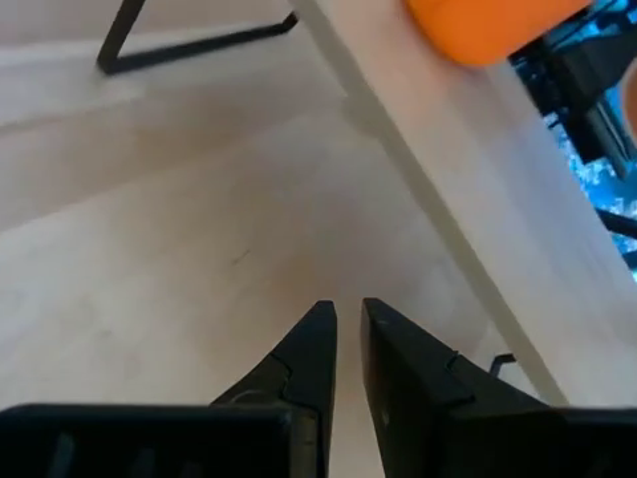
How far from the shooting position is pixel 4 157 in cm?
20.9

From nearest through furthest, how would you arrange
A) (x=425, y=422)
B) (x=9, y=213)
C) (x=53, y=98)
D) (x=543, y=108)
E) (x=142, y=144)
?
1. (x=425, y=422)
2. (x=9, y=213)
3. (x=53, y=98)
4. (x=142, y=144)
5. (x=543, y=108)

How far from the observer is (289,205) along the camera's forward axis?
1.105 feet

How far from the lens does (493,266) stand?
7.77 inches

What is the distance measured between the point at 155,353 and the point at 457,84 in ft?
0.731

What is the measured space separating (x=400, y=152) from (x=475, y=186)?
0.051m

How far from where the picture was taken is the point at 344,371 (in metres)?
0.316

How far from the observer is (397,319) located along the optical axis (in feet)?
0.303

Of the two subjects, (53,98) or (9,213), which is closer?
(9,213)

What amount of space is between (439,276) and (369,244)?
10.4 cm

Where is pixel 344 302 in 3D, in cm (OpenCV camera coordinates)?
(2.0, 5.0, 34.1)

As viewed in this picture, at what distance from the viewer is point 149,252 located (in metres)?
0.246

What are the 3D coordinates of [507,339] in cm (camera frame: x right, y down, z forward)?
(8.7, 4.6, 20.1)

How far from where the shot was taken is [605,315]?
0.274m

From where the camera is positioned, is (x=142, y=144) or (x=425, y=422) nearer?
(x=425, y=422)

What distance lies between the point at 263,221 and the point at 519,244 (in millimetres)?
169

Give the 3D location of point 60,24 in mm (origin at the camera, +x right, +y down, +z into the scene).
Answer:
(-158, -131, 254)

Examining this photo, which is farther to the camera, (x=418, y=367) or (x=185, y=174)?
(x=185, y=174)

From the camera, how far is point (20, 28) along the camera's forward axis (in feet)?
0.776

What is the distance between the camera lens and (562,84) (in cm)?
59.2

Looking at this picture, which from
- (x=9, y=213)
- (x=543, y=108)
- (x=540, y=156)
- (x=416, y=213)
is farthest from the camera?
(x=543, y=108)

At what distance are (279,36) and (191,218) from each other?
0.221 metres

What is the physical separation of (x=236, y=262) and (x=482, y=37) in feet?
0.634
